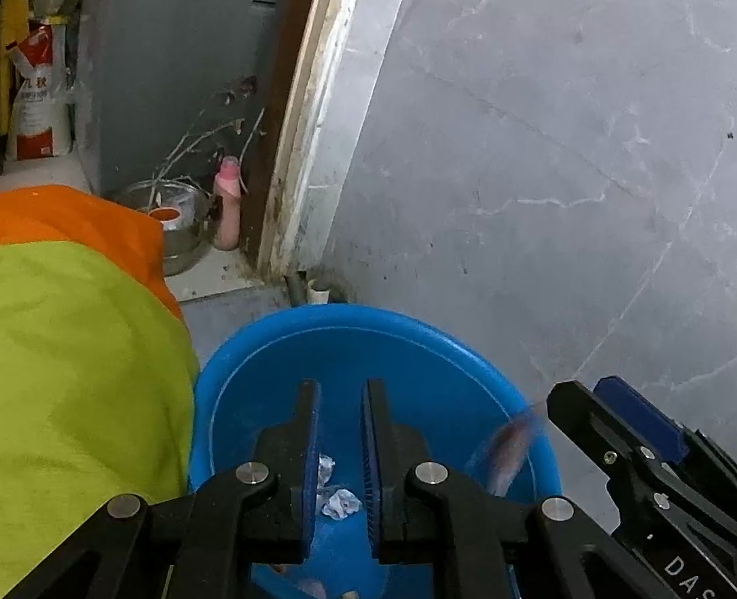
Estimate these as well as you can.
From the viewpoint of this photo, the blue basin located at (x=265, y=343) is 12.0 inches away.
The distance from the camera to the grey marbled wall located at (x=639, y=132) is 16.3 inches.
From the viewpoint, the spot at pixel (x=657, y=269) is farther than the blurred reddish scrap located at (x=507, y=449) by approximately 10.8 inches.
